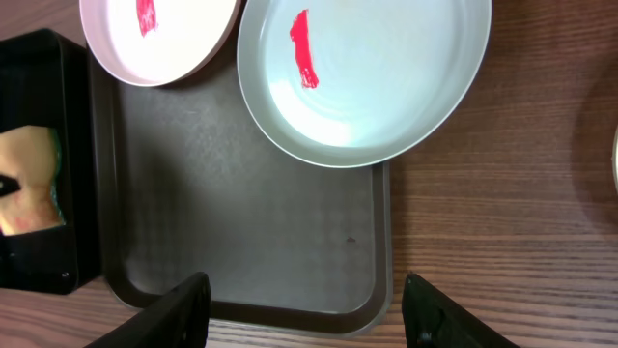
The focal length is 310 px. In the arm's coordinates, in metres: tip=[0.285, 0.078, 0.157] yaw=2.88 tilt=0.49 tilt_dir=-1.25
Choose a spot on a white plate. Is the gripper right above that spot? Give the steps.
White plate: pixel (151, 53)
Spot straight below the gripper: (366, 211)
Gap right in the image ~ -0.213 m
Gap up in the image ~ 0.148 m
Image right, in the arm's axes = (cos(yaw), sin(yaw)) = (cos(2.88), sin(2.88)) = (-0.966, 0.259)
Image up, in the arm's axes = (-sin(yaw), cos(yaw)) = (-0.259, -0.966)
Move = gap right * image right + gap up * image up = -0.213 * (-0.966, 0.259) + 0.148 * (-0.259, -0.966) = (0.167, -0.198) m
Goal = tip + move = (0.285, 0.078) + (0.167, -0.198) = (0.452, -0.120) m
Length of the move = sqrt(0.167**2 + (-0.198)**2) = 0.259 m
Lined up (within 0.02 m)? 0.259 >= 0.02, so no
